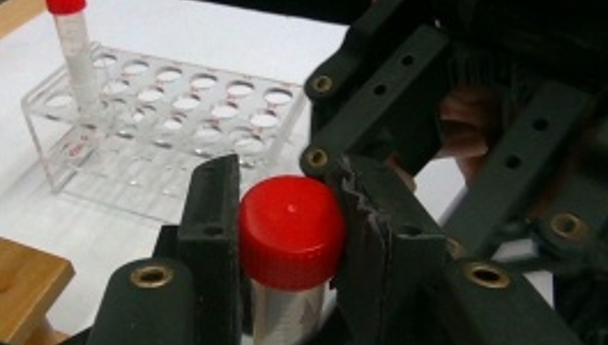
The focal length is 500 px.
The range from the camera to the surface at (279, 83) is 31 cm.
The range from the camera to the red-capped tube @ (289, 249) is 8 cm.
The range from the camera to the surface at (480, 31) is 13 cm.
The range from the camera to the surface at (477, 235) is 11 cm.
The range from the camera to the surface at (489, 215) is 11 cm.
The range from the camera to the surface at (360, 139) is 14 cm.
